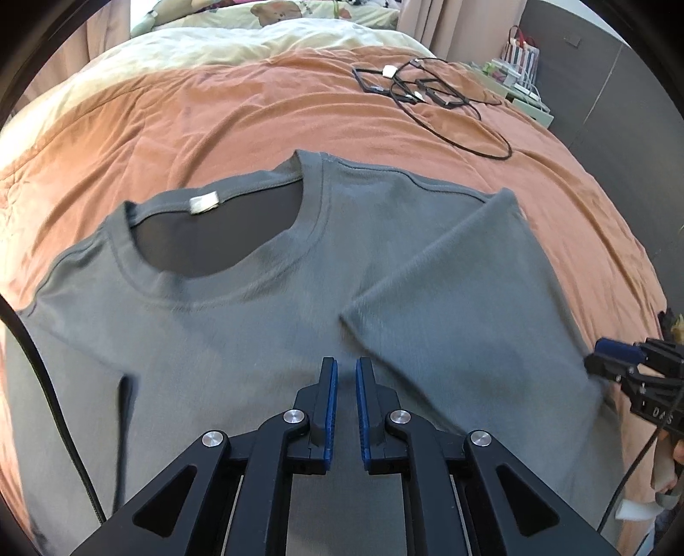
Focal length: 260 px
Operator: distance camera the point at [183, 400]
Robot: Approximately 4.5 inches
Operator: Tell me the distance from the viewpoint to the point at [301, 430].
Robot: Approximately 2.8 inches
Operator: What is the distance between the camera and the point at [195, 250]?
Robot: Approximately 6.1 inches
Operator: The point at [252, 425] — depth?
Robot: Approximately 4.5 inches
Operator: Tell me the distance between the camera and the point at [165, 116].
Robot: Approximately 9.4 inches
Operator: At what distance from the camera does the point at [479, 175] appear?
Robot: Approximately 9.3 inches
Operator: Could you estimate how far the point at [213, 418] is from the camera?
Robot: Approximately 4.5 inches
